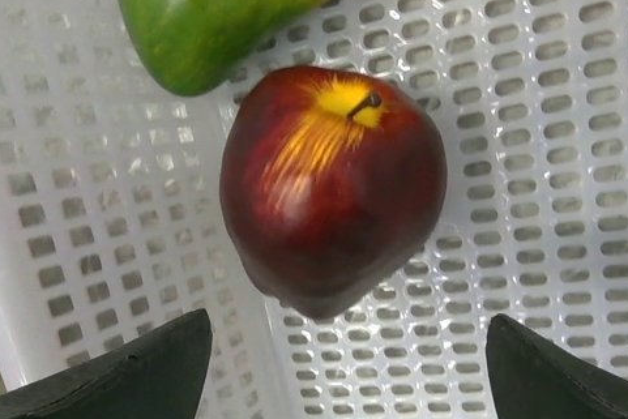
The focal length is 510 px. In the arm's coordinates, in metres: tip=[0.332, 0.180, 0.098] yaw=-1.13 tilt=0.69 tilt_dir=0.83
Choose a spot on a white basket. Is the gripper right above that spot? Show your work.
White basket: at (592, 82)
Going straight down, the gripper lands at: (380, 290)
Offset right in the image ≈ 0.067 m
Offset up in the image ≈ 0.072 m
Image right, in the arm's axes = (cos(yaw), sin(yaw)) = (cos(-1.13), sin(-1.13)) = (0.427, -0.904)
Image up, in the arm's axes = (-sin(yaw), cos(yaw)) = (0.904, 0.427)
Move = offset right × image right + offset up × image up = 0.067 × (0.427, -0.904) + 0.072 × (0.904, 0.427) = (0.094, -0.030) m
Target = tip + move = (0.332, 0.180) + (0.094, -0.030) = (0.426, 0.150) m
Distance to move = √(0.094² + (-0.030)²) = 0.099 m
Lined up (within 0.02 m)? 0.099 ≥ 0.02, so no
